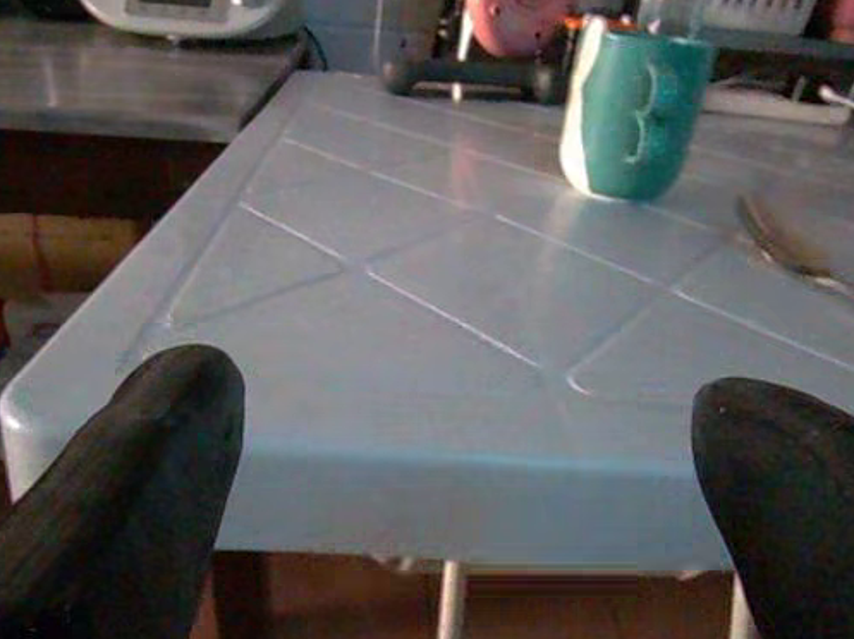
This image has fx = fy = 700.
Operator: Depth to the metal spoon at (782, 248), please.
Robot: 13.4 inches.
Operator: How wide is the mug where the fingers would close on it?
Robot: 2.9 inches.
Operator: Estimate the distance that separates the metal spoon at (782, 248) and the mug at (636, 83).
Robot: 4.7 inches.
